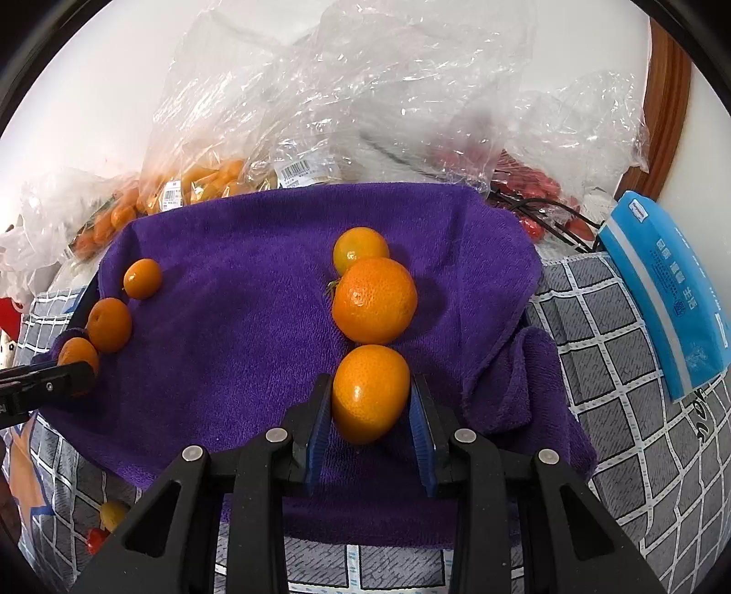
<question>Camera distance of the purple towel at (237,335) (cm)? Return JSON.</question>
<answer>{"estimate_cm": 15.5}</answer>
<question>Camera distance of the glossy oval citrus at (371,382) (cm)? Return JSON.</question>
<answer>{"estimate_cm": 9.9}</answer>
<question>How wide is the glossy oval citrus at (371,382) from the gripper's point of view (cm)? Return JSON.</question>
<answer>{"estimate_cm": 2.8}</answer>
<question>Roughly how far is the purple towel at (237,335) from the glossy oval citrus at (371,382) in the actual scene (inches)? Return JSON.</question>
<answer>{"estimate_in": 3.9}</answer>
